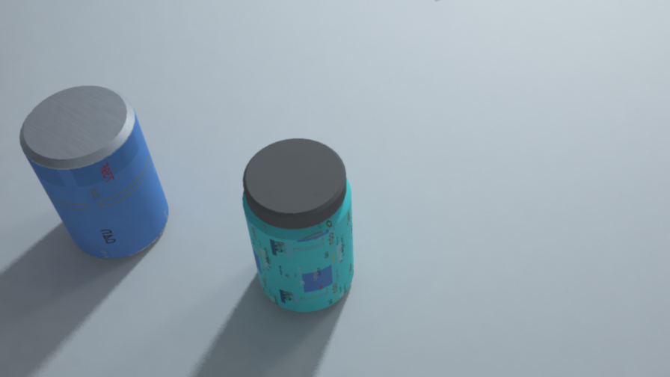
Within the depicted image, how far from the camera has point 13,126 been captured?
62.2 centimetres

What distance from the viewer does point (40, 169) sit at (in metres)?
0.456

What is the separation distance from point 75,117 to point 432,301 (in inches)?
10.55

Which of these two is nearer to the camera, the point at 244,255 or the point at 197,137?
the point at 244,255

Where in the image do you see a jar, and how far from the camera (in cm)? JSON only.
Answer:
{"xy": [300, 223], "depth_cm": 41.7}

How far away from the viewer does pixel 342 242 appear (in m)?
0.451

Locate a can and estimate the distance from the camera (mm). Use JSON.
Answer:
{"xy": [96, 170], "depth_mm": 455}

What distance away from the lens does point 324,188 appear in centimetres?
42.2

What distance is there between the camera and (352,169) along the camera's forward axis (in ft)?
1.893

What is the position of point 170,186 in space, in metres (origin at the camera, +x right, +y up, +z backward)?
(-0.130, 0.001, -0.573)

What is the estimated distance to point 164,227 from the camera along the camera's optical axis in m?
0.541

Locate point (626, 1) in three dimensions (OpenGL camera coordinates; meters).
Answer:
(0.280, 0.179, -0.696)

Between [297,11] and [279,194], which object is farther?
[297,11]

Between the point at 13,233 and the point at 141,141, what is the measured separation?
0.483 ft

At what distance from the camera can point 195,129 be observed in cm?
61.2

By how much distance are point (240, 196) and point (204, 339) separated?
4.86 inches

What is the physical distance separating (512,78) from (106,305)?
0.385 m

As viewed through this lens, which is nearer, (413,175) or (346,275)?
(346,275)

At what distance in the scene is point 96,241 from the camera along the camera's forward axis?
20.04 inches
